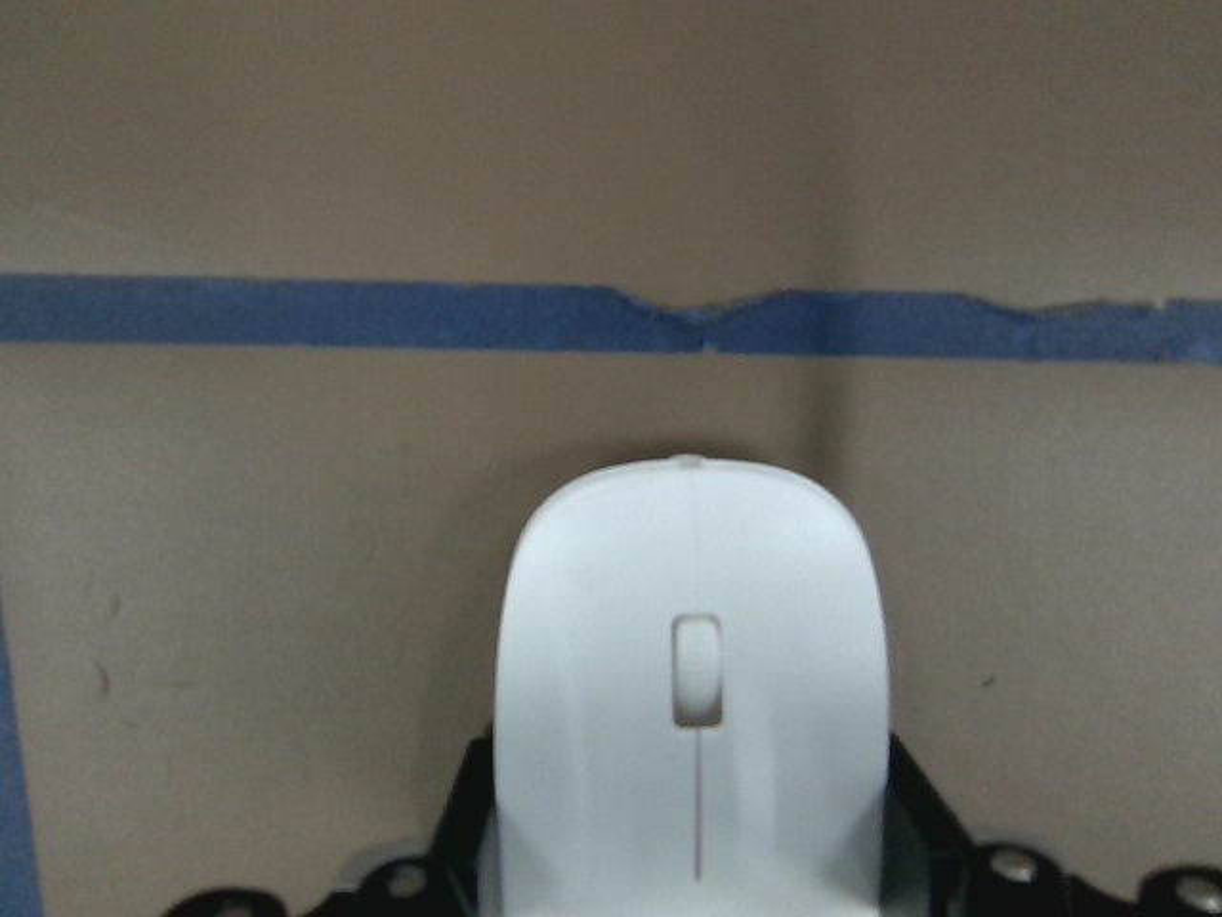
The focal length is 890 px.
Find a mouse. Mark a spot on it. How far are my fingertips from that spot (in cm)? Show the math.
Where the fingertips would meet: pixel (680, 778), depth: about 16.0 cm
Mouse: pixel (690, 721), depth: about 12.9 cm
Forward = object depth - fingertip depth = 12.9 - 16.0 = -3.1 cm
Right of the fingertips: about -0.1 cm
Down from the fingertips: about -2.0 cm
Straight-line distance = sqrt(forward^2 + right^2 + down^2) = sqrt((-3.1)^2 + (-0.1)^2 + (-2.0)^2) = 3.7 cm
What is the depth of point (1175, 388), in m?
0.141
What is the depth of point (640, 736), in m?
0.129
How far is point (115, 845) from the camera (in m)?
0.154
